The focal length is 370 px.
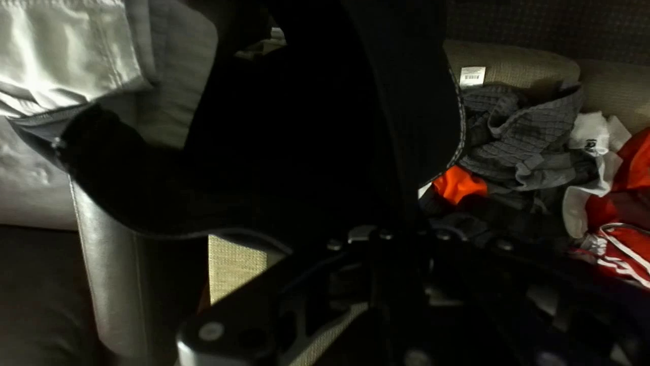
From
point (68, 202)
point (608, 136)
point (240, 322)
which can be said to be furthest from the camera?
point (68, 202)

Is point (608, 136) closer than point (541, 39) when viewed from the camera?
Yes

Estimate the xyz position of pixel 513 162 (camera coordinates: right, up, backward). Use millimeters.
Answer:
(346, 41, -695)

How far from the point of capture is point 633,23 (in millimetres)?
944

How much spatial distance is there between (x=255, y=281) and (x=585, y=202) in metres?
0.897

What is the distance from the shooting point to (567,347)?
0.072 m

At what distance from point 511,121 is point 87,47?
0.679m

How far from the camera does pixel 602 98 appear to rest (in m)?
0.748

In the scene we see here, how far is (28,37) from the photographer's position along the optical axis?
0.161 metres

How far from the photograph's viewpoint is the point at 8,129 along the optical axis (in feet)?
2.722

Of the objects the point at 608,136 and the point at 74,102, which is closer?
the point at 74,102

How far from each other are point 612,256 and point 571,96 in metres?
0.335

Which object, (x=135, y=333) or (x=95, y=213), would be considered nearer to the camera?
(x=95, y=213)

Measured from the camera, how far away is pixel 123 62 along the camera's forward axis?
0.167 meters

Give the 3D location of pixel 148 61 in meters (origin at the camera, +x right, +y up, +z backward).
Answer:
(-0.082, 0.056, -0.171)

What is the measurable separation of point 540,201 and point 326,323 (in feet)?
2.519

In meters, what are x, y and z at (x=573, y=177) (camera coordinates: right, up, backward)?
(0.483, 0.015, -0.732)

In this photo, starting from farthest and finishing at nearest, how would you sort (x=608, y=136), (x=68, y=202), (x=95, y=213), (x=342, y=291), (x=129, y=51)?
(x=68, y=202) → (x=608, y=136) → (x=95, y=213) → (x=129, y=51) → (x=342, y=291)

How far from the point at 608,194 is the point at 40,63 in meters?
0.923

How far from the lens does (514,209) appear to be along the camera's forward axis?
726 millimetres

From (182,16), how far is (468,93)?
65.5cm

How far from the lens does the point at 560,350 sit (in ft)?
0.232

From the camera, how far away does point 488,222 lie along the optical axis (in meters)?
0.697
